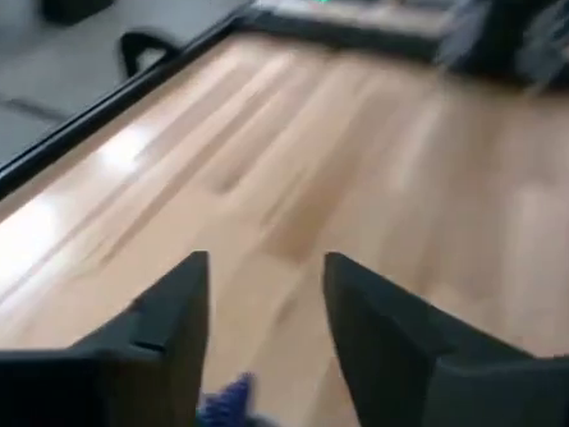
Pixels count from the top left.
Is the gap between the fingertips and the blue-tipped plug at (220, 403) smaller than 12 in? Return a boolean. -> True
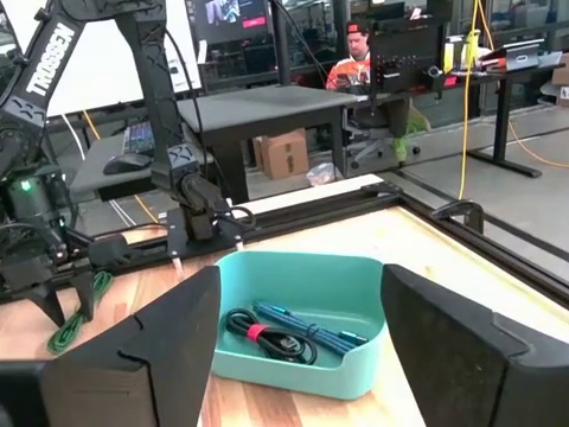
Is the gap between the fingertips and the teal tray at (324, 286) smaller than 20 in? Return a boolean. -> True
